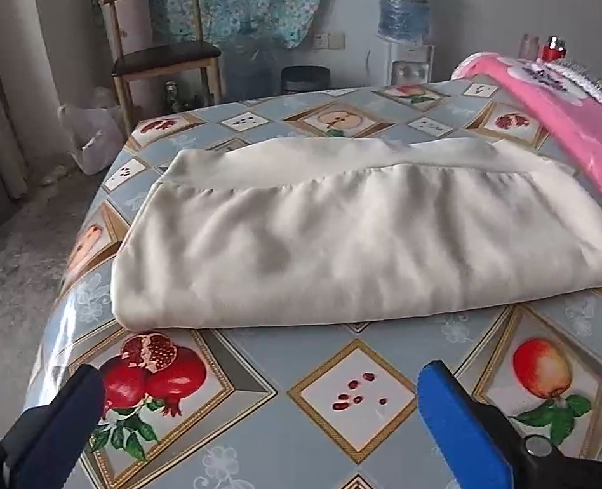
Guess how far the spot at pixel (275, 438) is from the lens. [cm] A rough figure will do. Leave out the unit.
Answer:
22
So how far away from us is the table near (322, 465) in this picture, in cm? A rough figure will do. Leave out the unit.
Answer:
21
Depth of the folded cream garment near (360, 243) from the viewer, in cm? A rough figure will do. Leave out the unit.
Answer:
31
